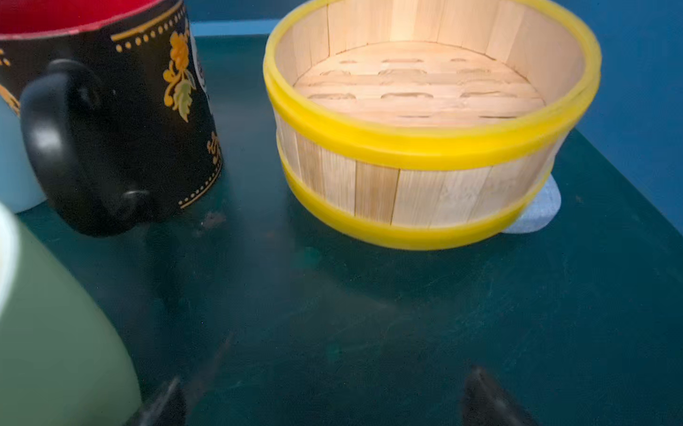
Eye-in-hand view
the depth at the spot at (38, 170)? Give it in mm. 108 millimeters.
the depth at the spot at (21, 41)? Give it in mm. 117 millimeters.
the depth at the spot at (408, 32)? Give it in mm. 241 millimeters.
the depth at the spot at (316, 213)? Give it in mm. 185 millimeters.
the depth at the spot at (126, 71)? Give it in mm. 140 millimeters.
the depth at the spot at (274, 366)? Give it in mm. 149 millimeters.
